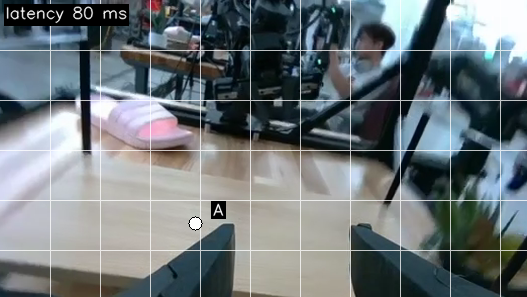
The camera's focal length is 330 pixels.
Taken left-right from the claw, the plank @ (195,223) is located 8 centimetres left.
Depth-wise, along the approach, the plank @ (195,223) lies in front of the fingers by 19 centimetres.
